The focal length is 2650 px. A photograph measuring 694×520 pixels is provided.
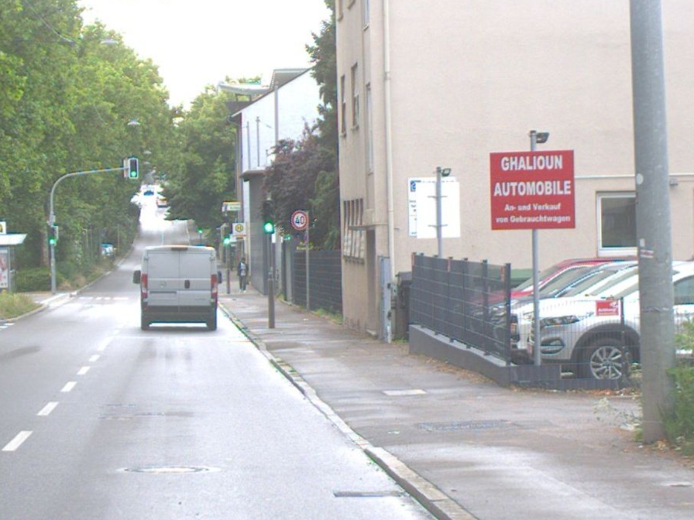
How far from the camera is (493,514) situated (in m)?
16.8

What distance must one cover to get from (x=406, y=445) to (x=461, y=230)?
951 inches

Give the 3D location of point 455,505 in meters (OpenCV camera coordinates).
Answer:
(0.71, 1.61, 17.53)

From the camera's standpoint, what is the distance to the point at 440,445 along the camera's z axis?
2399cm

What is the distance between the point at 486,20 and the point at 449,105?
74.6 inches

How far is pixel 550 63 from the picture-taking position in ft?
183

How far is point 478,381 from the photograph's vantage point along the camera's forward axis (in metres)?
35.5

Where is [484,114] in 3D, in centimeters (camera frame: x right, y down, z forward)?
(287, -302, 5571)

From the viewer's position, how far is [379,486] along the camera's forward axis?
19.9m

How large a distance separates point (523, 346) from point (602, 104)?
70.9ft

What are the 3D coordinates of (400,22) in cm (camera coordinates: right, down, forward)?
(112, -491, 5560)

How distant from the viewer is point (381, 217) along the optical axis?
62022mm

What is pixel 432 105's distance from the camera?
55.7 metres

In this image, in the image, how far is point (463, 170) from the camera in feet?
159

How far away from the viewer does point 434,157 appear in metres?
55.7
